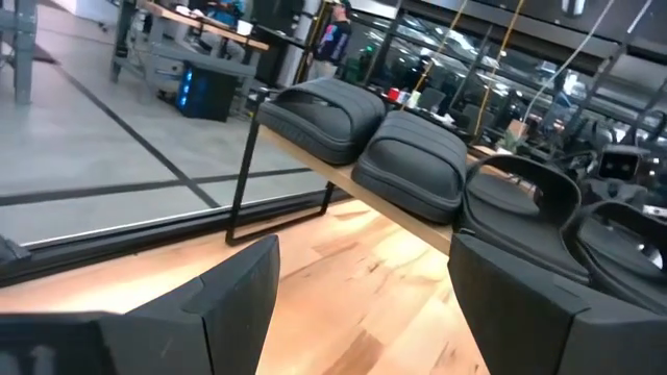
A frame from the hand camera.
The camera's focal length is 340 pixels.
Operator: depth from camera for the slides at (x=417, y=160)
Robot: 0.273 m
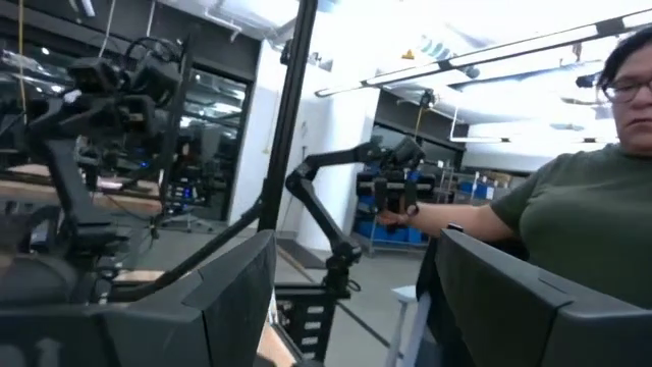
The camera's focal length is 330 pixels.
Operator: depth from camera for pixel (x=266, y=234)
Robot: 0.099 m
